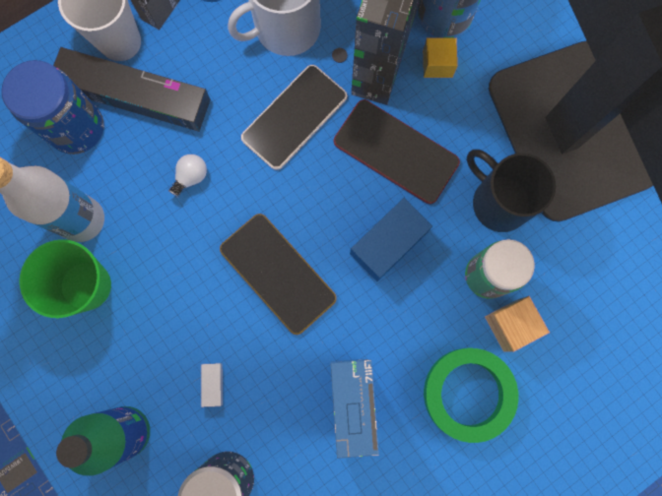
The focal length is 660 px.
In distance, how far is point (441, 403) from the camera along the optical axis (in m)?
0.793

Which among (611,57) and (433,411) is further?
(433,411)

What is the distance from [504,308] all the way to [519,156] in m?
0.182

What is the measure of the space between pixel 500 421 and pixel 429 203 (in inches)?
11.26

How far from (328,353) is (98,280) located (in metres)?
0.287

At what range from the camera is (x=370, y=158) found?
0.859 meters

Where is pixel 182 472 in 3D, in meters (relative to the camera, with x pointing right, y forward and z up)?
(-0.179, 0.805, -0.273)

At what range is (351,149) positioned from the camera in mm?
862

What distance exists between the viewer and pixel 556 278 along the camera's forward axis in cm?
84.2

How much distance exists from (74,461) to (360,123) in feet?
1.700

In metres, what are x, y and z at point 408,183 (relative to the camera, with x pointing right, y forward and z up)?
(0.101, 0.854, 0.084)

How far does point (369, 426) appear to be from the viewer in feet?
2.112

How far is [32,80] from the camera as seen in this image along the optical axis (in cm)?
75.0

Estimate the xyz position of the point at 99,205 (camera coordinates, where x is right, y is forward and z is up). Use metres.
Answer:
(-0.295, 0.850, 0.055)

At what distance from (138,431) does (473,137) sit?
556 mm

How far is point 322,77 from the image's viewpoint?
87.8 centimetres

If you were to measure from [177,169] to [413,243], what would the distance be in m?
0.309

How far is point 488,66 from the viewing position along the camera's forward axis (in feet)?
2.915

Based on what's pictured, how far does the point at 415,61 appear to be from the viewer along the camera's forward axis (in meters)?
0.890
